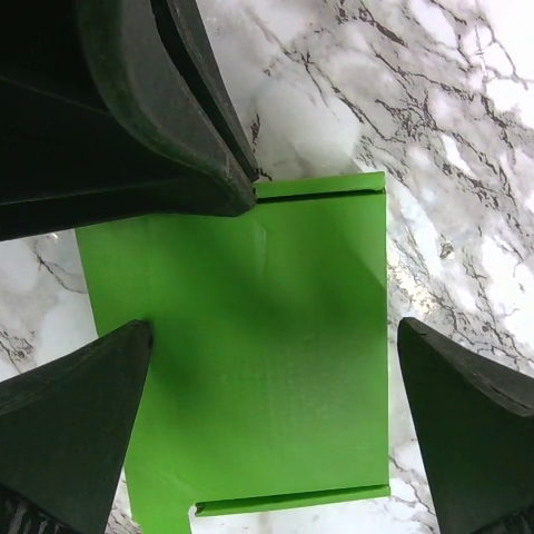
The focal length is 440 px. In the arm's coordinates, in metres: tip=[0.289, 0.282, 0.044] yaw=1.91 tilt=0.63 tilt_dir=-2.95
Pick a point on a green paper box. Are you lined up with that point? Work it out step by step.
Green paper box: at (261, 416)
Spot straight below the gripper: (270, 323)
Offset right in the image ≈ -0.004 m
Offset up in the image ≈ -0.037 m
Image right, in the arm's axes = (cos(yaw), sin(yaw)) = (cos(1.91), sin(1.91)) = (-0.333, 0.943)
Image up, in the arm's axes = (-sin(yaw), cos(yaw)) = (-0.943, -0.333)
Move = offset right × image right + offset up × image up = -0.004 × (-0.333, 0.943) + (-0.037) × (-0.943, -0.333) = (0.036, 0.009) m
New position = tip + move = (0.289, 0.282) + (0.036, 0.009) = (0.325, 0.291) m
Distance to move = √(0.036² + 0.009²) = 0.037 m
Lined up (within 0.02 m)? 0.037 ≥ 0.02, so no
